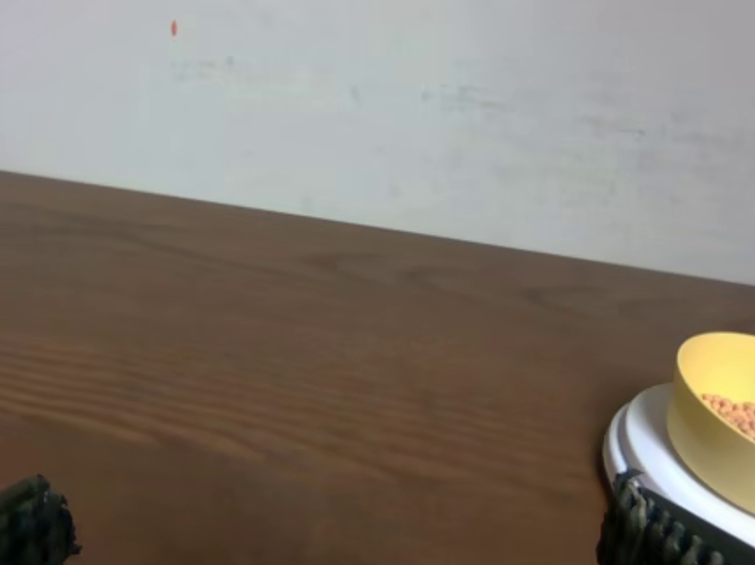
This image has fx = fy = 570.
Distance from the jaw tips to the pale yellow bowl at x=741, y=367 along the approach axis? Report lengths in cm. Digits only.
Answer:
21.8
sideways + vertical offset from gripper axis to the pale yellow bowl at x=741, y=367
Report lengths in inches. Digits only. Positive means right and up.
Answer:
(9.4, -4.0)
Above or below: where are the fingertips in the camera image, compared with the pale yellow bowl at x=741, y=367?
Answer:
below
